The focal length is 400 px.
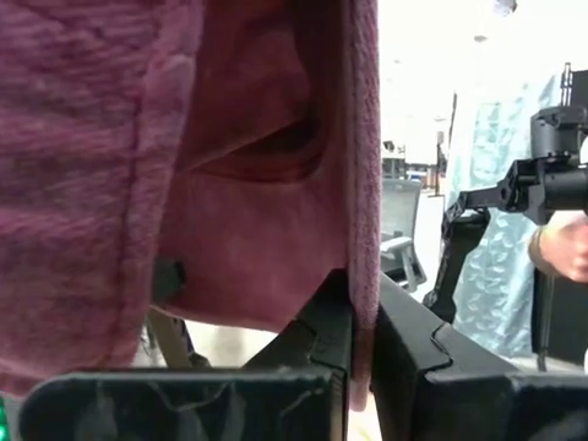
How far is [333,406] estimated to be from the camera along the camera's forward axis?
34mm

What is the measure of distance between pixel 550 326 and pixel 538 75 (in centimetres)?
159.6

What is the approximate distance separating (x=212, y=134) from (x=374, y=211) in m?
0.086

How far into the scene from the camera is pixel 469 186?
2.627m

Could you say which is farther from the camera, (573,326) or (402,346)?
(573,326)

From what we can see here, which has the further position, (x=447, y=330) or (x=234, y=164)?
(x=234, y=164)

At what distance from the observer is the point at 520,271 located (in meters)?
2.496

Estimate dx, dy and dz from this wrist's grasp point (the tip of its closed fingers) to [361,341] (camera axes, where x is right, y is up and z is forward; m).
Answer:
(-0.004, -0.006, -0.024)

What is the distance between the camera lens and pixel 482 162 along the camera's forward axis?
253.4cm

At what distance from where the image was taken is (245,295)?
0.553ft

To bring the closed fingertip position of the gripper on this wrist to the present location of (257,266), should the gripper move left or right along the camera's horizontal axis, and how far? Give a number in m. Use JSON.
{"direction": "left", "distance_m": 0.033}

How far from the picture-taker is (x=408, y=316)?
0.245ft

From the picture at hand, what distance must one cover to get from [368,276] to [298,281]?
0.076 meters

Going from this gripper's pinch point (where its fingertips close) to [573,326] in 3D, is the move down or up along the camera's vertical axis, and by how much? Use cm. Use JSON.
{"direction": "down", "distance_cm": 65.3}

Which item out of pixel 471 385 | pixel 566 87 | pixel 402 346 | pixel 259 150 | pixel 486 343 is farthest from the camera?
pixel 486 343

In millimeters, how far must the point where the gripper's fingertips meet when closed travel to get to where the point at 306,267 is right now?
45

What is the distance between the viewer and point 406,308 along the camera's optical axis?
7.8 cm

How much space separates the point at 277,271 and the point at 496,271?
2844 millimetres

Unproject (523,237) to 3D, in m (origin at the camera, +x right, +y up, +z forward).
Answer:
(1.479, -0.107, 2.433)

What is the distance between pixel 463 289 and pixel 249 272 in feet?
9.859

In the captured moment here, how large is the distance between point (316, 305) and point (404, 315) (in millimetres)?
18

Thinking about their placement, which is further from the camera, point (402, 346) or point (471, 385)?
point (402, 346)

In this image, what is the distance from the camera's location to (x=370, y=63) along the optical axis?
70mm

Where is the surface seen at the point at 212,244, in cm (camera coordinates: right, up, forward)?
(-3.4, -1.0, 17.1)

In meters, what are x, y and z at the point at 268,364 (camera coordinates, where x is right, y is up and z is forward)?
(-0.004, -0.022, 0.060)

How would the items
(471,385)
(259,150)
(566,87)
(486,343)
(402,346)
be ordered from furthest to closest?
(486,343), (566,87), (259,150), (402,346), (471,385)

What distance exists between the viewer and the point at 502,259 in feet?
8.420
